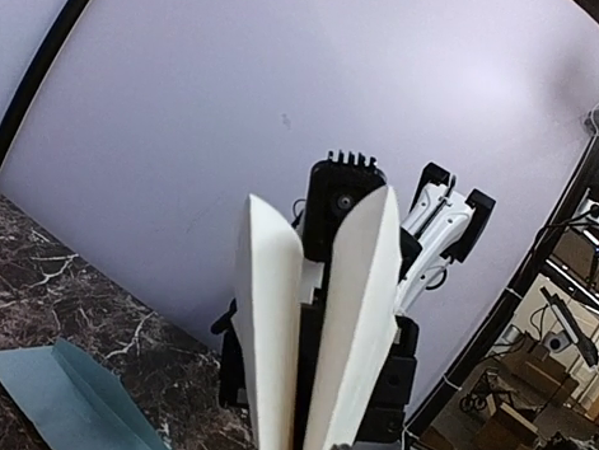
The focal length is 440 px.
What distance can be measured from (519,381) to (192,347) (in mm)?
4281

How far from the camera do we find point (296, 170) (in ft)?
2.447

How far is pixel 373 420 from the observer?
20.8cm

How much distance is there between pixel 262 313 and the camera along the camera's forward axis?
0.295ft

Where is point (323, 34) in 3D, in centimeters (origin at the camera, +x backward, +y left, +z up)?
(-72.3, -4.4, 33.6)

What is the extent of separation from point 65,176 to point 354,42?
0.604 metres

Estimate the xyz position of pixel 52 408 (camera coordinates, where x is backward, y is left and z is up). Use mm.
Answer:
(-361, 246, -183)

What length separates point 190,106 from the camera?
2.458 ft

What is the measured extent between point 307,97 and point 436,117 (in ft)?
0.750

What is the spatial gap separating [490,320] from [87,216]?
78.4cm

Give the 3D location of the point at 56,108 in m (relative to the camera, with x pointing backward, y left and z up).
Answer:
(-0.767, 0.488, 0.237)

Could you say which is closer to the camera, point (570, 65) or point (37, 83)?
point (570, 65)

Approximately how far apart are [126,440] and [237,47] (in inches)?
25.42

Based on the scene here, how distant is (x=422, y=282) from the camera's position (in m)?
0.443

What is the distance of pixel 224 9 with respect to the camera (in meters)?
0.731

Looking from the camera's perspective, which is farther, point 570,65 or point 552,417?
point 552,417

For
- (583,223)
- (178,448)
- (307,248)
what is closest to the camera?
(307,248)

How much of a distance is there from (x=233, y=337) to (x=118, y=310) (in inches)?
18.67

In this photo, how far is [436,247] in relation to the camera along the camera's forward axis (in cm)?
42.8

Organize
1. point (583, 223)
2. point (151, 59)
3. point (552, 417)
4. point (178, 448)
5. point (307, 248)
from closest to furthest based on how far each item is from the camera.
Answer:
point (307, 248)
point (178, 448)
point (583, 223)
point (151, 59)
point (552, 417)

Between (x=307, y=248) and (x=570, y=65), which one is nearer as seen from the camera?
(x=307, y=248)

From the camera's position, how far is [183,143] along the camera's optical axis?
0.755 m

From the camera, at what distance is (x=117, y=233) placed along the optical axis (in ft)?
2.547
